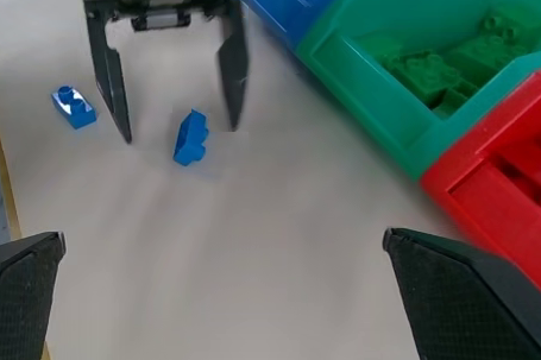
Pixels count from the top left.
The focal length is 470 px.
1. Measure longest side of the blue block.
approximately 32 millimeters
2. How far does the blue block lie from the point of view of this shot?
approximately 264 millimeters
